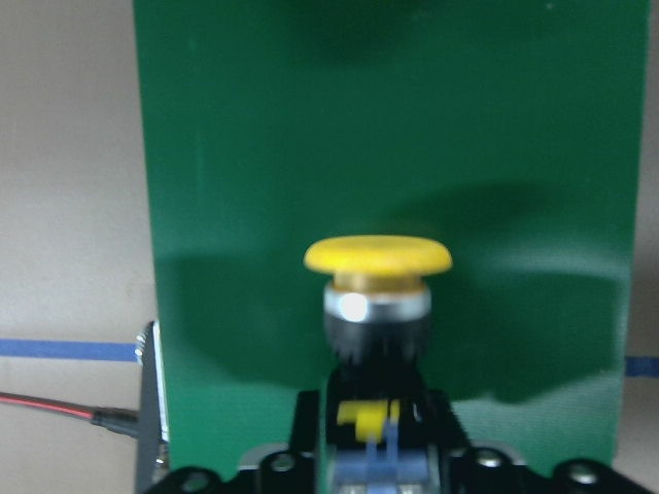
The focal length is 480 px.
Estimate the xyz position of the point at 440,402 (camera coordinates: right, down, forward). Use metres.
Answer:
(0.033, 0.047, 0.146)

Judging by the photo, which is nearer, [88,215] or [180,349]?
[180,349]

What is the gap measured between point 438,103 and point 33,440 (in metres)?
0.281

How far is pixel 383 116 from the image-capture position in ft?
0.470

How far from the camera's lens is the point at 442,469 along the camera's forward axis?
122mm

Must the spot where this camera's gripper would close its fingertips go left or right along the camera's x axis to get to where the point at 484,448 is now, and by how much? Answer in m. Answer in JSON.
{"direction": "right", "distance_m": 0.025}

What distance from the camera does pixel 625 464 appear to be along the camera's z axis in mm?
226

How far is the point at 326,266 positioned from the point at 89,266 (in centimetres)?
16.5

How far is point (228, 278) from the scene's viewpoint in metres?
0.159

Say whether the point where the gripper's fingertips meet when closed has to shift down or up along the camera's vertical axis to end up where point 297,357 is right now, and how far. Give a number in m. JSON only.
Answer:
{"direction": "up", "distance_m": 0.021}

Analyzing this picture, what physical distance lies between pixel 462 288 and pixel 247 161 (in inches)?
3.09

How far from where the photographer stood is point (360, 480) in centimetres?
12.0

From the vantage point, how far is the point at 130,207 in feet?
0.779

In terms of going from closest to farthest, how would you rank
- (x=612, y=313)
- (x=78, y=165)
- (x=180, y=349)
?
(x=612, y=313)
(x=180, y=349)
(x=78, y=165)

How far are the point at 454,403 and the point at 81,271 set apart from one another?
0.644 ft

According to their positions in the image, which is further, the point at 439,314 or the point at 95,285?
the point at 95,285

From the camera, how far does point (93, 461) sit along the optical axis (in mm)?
265

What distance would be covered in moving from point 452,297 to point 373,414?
0.044 meters

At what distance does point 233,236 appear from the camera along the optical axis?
156 millimetres

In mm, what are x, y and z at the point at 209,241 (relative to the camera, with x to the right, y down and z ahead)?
(-40, -3, 157)

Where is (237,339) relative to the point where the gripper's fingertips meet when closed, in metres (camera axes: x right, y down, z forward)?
(-0.045, -0.027, 0.002)

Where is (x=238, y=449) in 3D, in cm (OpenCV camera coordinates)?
(-3.3, 7.1, 16.9)

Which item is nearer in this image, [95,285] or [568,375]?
[568,375]

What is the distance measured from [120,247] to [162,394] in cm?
9.7

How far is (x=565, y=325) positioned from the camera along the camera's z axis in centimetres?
14.5

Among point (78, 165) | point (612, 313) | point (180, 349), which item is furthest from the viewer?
point (78, 165)

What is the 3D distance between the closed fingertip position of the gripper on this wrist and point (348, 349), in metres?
0.038
